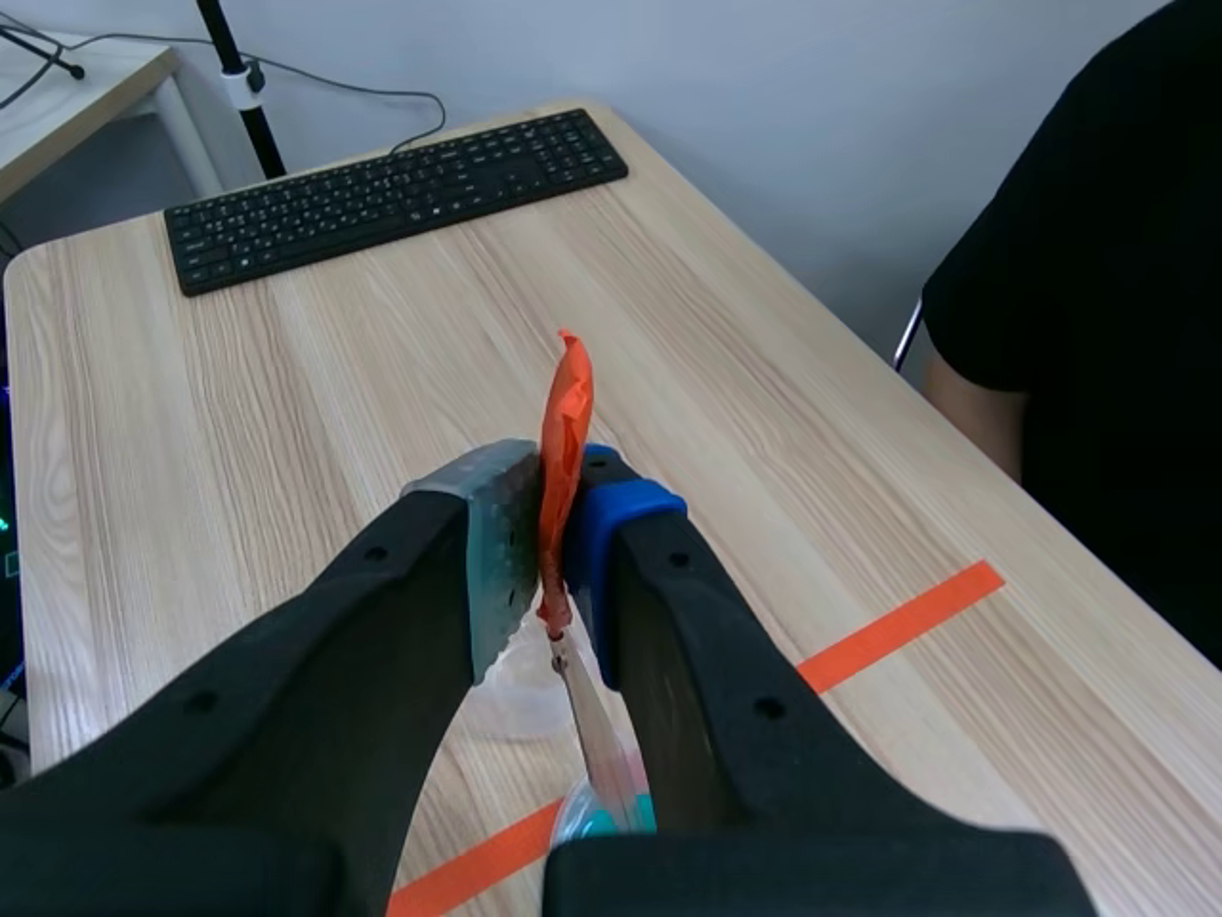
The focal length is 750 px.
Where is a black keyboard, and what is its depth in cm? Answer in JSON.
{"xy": [392, 191], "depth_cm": 69.9}
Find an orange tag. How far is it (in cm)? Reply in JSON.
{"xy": [568, 430], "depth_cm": 11.0}
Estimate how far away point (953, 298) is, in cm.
60.0
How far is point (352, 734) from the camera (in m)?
0.08
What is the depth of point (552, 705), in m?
0.41
